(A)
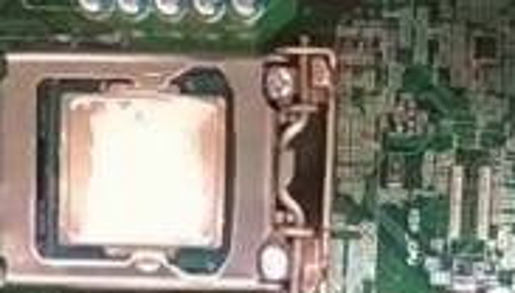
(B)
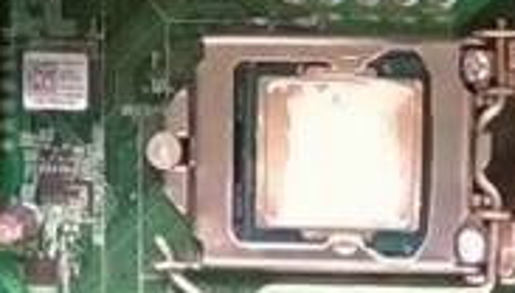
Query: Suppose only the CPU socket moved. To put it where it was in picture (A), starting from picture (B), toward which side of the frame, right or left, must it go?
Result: Left
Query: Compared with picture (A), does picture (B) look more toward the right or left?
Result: Left
